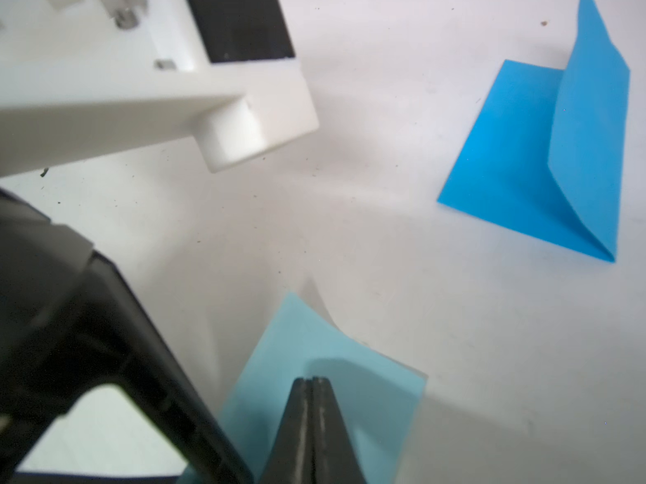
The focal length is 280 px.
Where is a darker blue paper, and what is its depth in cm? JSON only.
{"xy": [560, 163], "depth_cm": 9.2}
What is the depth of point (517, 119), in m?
0.15
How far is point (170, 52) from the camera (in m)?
0.06
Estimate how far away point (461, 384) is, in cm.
9.4
